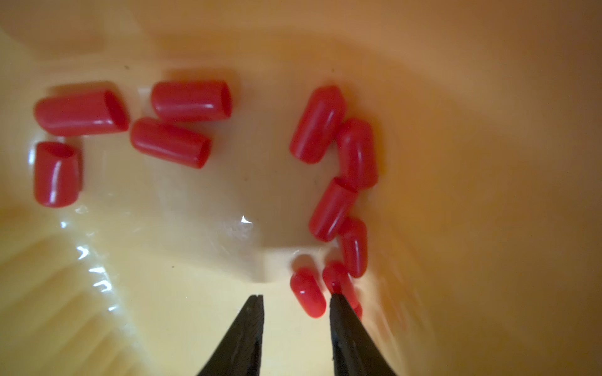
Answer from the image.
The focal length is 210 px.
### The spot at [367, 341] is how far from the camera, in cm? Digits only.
6.6

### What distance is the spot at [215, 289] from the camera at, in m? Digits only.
0.110

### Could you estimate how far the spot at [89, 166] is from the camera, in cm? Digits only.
8.1

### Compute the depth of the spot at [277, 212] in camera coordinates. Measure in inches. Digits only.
3.5

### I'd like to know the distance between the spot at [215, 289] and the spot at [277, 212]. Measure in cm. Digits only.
5.6

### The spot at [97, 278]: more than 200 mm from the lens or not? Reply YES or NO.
NO

